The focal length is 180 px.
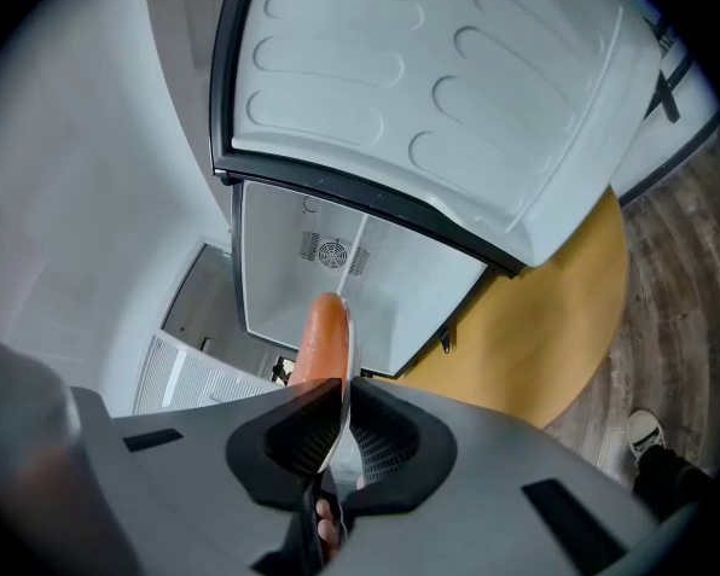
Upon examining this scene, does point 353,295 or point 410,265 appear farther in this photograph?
point 353,295

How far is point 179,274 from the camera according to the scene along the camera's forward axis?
3.826 feet

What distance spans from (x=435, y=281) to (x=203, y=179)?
1.575m

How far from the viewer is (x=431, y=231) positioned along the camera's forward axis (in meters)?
0.204

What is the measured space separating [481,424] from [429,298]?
0.377 meters

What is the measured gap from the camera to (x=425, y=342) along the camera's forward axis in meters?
0.388

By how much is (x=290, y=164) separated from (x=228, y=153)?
3.21 inches

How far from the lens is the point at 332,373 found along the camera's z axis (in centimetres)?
11.4

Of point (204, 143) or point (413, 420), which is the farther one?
point (204, 143)

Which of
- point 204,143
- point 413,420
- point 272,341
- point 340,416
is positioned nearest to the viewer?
point 413,420

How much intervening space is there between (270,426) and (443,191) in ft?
0.749

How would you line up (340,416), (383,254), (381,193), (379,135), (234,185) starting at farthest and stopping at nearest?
(383,254), (234,185), (381,193), (379,135), (340,416)

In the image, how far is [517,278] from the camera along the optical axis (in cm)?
25.0

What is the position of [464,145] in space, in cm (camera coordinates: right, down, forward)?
(10.3, -13.8, 13.9)

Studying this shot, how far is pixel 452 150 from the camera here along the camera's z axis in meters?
0.144

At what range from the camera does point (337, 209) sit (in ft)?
1.422

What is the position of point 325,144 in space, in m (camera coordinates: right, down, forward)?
(-0.033, -0.145, 0.154)

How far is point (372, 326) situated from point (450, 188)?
1.520 feet

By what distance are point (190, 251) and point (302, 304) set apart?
1597 mm

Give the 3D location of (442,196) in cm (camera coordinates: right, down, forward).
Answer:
(8.8, -9.6, 17.2)

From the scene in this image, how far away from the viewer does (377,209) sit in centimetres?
19.9

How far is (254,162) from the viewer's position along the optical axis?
0.162m

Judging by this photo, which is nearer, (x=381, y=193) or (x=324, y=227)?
(x=381, y=193)
